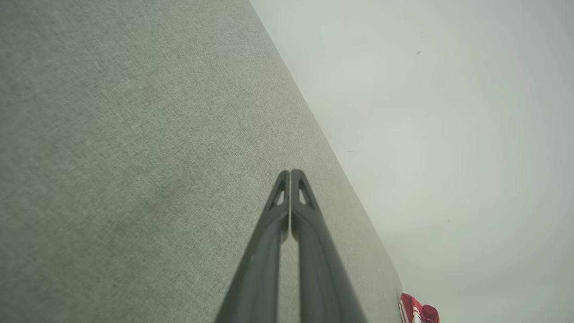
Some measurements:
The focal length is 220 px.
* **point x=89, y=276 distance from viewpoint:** 111 millimetres
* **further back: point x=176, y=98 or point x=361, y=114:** point x=361, y=114
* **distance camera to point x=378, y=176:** 675 millimetres
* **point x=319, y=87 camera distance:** 583 millimetres
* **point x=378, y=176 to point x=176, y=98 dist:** 622 millimetres
